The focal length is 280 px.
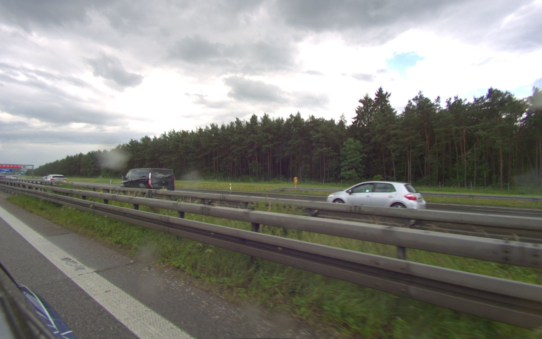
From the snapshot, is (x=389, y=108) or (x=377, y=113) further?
(x=377, y=113)

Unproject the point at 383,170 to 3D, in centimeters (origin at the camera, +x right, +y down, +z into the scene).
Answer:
(2266, 29, 5488)

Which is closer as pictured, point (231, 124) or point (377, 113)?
point (377, 113)

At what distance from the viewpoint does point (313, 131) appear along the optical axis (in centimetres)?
5526

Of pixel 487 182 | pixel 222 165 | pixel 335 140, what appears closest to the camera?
pixel 487 182

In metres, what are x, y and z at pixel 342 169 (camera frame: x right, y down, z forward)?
(13.65, 0.24, 50.68)

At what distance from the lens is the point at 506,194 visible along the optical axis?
3998 millimetres

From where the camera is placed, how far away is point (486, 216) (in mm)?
4134

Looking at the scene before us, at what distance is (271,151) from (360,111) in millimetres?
21127

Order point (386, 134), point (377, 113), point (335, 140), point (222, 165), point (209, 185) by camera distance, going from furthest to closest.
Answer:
1. point (222, 165)
2. point (377, 113)
3. point (335, 140)
4. point (386, 134)
5. point (209, 185)

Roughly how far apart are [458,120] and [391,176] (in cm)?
1584

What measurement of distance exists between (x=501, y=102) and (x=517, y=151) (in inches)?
350

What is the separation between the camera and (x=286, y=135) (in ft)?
190

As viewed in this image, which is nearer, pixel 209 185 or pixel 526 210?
pixel 526 210

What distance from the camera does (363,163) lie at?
55191 mm

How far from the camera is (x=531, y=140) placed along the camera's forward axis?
3734cm

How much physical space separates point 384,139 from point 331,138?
873 cm

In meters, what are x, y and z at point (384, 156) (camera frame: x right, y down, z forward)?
(21.97, -2.13, 52.56)

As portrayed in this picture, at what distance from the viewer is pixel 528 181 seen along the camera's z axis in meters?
37.6

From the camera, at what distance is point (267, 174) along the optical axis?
66.1 m

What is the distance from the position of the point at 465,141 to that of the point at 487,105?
6.08 metres

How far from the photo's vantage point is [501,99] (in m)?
38.1

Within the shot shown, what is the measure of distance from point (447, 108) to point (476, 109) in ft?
12.6
